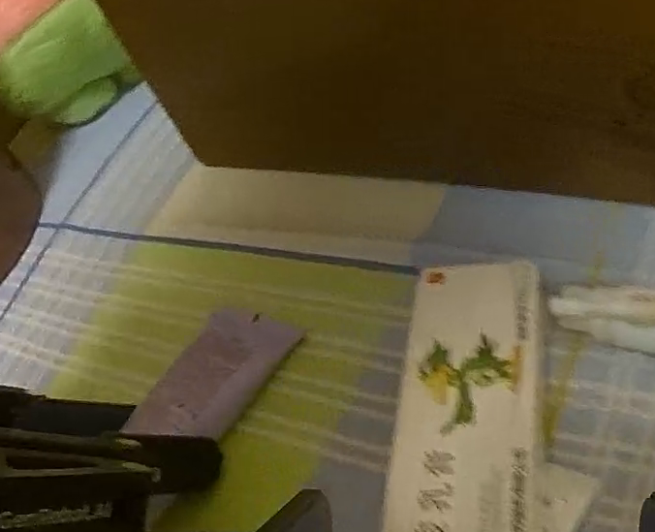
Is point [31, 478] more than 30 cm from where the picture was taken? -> No
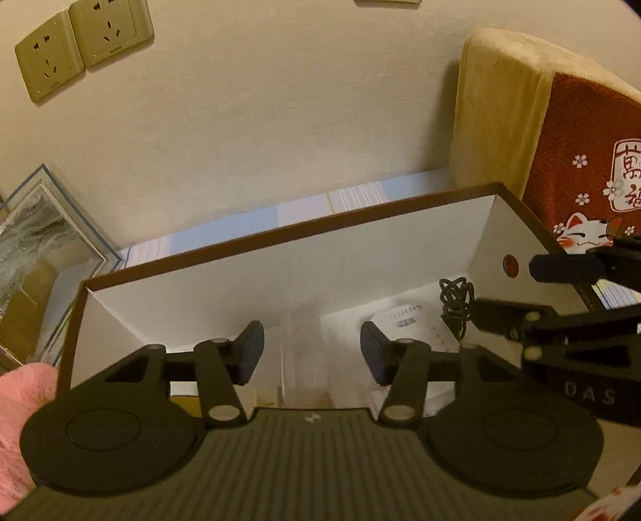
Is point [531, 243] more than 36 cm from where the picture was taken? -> No
